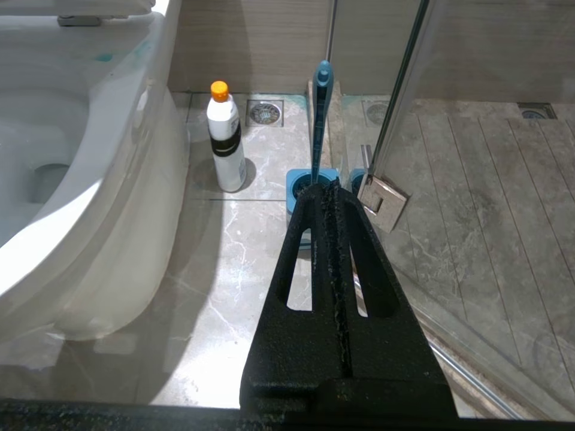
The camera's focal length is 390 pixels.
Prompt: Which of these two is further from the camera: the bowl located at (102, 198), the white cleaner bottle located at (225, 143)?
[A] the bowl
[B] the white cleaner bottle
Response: B

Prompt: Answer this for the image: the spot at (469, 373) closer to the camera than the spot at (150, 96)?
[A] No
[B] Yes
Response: A

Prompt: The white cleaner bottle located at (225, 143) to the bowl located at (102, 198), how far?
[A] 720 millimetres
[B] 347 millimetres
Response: B

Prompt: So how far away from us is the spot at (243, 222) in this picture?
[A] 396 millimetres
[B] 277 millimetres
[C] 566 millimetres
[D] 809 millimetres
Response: D

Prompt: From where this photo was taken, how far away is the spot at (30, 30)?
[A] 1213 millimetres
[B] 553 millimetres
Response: B

